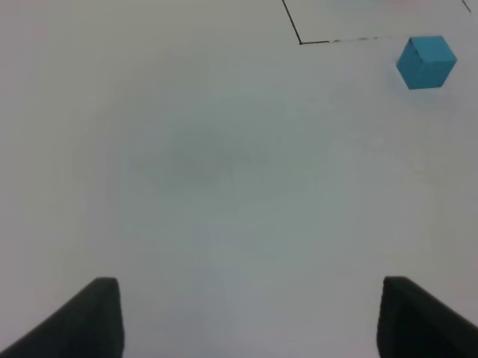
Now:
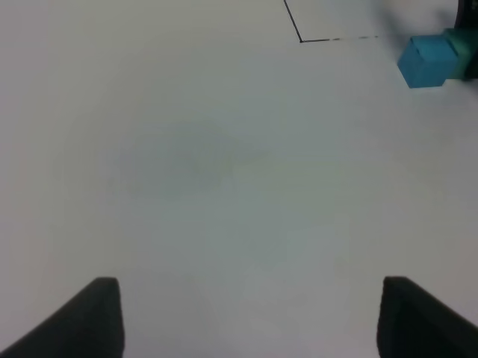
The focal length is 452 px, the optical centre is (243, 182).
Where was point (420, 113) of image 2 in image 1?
[419, 114]
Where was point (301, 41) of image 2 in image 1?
[300, 43]
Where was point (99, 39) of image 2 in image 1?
[100, 43]
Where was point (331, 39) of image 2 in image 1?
[331, 41]
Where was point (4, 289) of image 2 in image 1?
[6, 290]
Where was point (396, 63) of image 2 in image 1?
[396, 65]
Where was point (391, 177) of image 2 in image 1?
[391, 178]
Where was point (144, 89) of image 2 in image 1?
[145, 91]
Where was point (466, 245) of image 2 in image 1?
[466, 245]
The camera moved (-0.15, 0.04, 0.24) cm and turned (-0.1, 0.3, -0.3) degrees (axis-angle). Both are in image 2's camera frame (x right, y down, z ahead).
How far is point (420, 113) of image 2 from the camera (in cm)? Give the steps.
Match in image 1: (419, 114)
Lens distortion: small
Without the rotation = (419, 114) rotated by (0.1, -0.3, 0.3) degrees = (417, 114)
Parallax in x = 417 - 420 = -3 px, too small to triangulate
Depth by eye ~ 46.1 cm
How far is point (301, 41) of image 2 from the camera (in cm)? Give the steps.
Match in image 1: (300, 43)
Lens distortion: small
Without the rotation = (300, 43) rotated by (0.1, -0.3, 0.3) degrees = (298, 43)
Parallax in x = 298 - 301 = -3 px, too small to triangulate
Depth by eye ~ 52.0 cm
